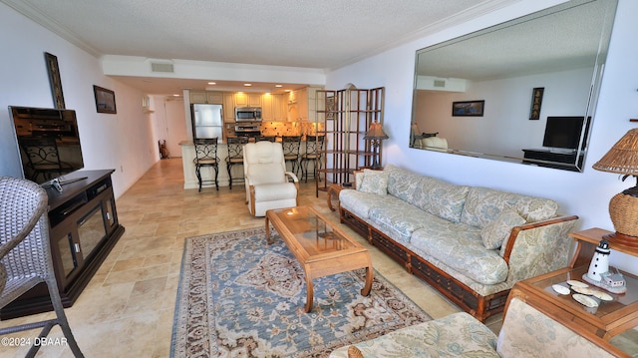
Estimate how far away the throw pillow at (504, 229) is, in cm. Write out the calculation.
Edge pixels: (484, 245), (518, 212)
Actual size ≈ 34.9 cm
Apparent size = √((518 - 484)² + (245 - 212)²) = 47 px
Focal length ≈ 290 px
Depth = focal length × actual size / apparent size = 290 × 34.9 / 47 = 215.3 cm
